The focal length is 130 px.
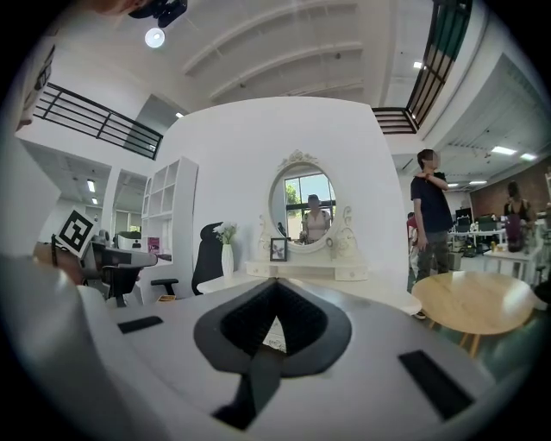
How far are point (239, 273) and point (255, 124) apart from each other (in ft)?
4.606

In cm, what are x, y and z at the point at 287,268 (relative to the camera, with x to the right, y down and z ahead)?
(7.7, 31.0, 80.8)

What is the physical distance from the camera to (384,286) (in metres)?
0.471

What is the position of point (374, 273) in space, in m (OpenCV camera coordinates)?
(0.600, 0.322, 0.649)

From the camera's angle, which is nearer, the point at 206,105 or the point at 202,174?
the point at 202,174

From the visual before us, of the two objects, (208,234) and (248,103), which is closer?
(208,234)

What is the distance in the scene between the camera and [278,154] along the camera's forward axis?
1.012 m

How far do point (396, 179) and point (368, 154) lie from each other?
0.852 ft

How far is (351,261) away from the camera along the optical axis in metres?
0.688

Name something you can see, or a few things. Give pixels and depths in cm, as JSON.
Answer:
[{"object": "table", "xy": [378, 292], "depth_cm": 43.2}]

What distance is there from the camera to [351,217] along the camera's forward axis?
0.737 metres

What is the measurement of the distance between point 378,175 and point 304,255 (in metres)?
0.730

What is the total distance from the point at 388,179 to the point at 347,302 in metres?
0.979

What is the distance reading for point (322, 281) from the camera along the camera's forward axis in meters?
0.649

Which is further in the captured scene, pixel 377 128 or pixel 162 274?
pixel 162 274

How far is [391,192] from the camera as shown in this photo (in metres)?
0.665

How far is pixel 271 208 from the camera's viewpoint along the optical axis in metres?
0.966

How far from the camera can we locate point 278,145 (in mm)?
1023
